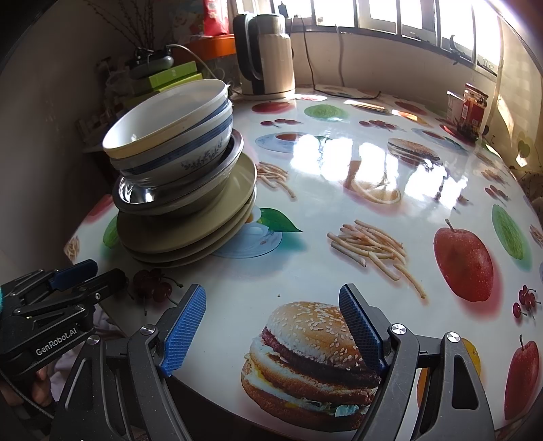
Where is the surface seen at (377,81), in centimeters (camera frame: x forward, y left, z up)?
(48.4, -34.5, 48.3)

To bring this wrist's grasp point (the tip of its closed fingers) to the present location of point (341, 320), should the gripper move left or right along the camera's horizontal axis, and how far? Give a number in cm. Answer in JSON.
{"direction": "right", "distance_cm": 4.5}

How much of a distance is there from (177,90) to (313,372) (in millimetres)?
259

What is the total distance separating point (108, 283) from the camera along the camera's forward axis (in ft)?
0.411

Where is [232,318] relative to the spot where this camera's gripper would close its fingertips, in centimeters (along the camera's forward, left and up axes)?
(0.2, 2.7, -2.3)

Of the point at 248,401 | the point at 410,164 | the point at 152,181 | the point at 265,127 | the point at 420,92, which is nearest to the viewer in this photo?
the point at 248,401

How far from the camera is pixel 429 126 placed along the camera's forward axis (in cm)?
31.4

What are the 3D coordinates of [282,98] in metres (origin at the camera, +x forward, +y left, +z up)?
(0.436, -0.027, 0.323)

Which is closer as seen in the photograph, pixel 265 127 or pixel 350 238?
pixel 350 238

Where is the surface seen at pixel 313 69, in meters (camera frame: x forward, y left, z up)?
(0.544, -0.145, 0.550)

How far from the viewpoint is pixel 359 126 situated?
0.981 feet

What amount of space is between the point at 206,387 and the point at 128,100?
81.9cm

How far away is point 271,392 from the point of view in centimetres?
9.7

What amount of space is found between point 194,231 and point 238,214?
3.7 cm

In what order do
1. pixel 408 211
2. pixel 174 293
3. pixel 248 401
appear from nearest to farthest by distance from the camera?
pixel 248 401, pixel 174 293, pixel 408 211

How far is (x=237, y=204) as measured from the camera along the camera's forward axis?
15.9 cm

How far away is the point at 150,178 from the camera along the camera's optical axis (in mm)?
122

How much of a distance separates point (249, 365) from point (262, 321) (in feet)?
0.102

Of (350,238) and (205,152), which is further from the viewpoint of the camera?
(350,238)

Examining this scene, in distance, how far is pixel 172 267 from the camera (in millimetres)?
163

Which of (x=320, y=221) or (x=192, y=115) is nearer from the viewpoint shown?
(x=192, y=115)

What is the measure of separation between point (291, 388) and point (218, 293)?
8.4 cm

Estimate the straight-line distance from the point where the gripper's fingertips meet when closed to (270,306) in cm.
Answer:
1.6

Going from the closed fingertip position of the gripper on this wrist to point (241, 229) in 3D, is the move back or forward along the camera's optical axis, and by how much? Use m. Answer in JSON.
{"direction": "forward", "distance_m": 0.052}

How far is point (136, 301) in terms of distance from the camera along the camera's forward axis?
0.145 m

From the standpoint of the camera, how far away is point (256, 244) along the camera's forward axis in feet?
0.558

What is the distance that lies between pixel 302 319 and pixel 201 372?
0.076 meters
